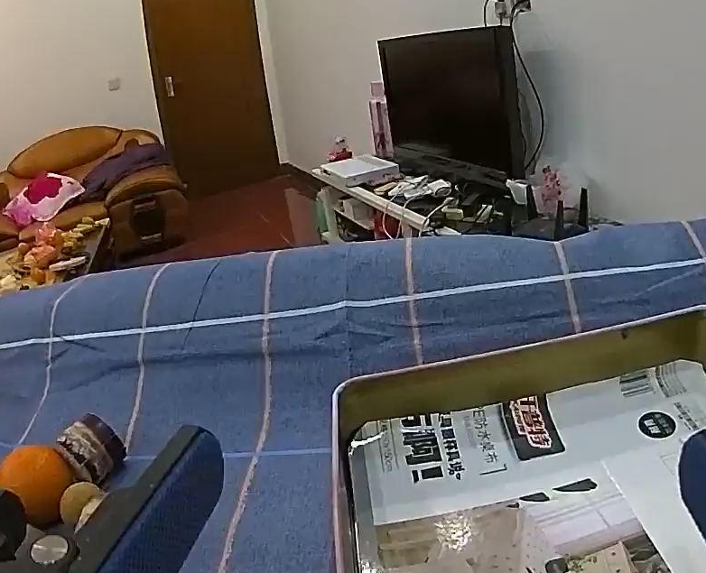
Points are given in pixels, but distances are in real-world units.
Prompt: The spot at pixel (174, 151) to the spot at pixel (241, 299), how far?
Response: Roughly 413.7 cm.

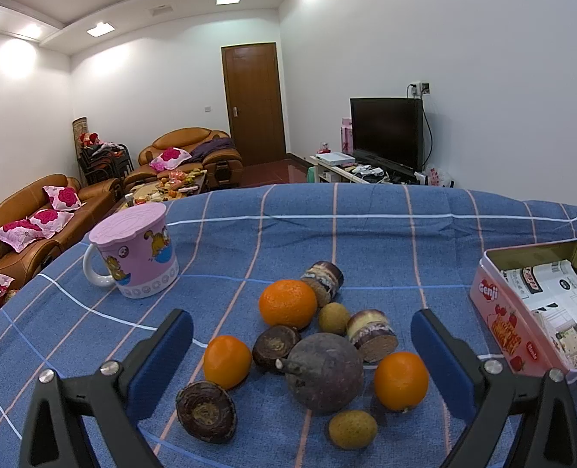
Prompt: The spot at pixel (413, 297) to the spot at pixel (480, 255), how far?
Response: Roughly 11.1 cm.

